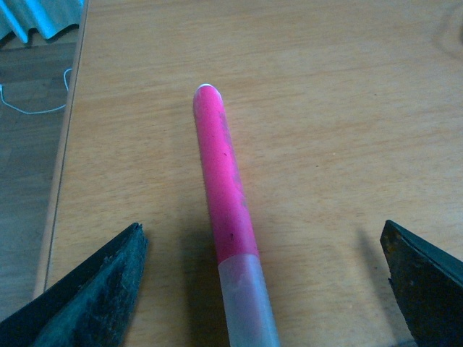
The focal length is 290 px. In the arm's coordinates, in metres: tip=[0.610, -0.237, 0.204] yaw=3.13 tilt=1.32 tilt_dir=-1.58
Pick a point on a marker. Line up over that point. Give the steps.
Marker: at (225, 188)
Spot straight below the gripper: (255, 243)
Offset right in the picture ≈ -0.011 m
Offset up in the picture ≈ 0.024 m
Picture right, in the arm's axes = (cos(yaw), sin(yaw)) = (cos(3.13), sin(3.13)) = (-1.000, 0.012)
Picture up, in the arm's axes = (-sin(yaw), cos(yaw)) = (-0.012, -1.000)
Move = offset right * picture right + offset up * picture up = -0.011 * (-1.000, 0.012) + 0.024 * (-0.012, -1.000) = (0.011, -0.024) m
Target = tip + move = (0.610, -0.237) + (0.011, -0.024) = (0.621, -0.261) m
Distance to move = sqrt(0.011^2 + (-0.024)^2) = 0.026 m
Already lined up (within 0.02 m)? 0.026 >= 0.02, so no
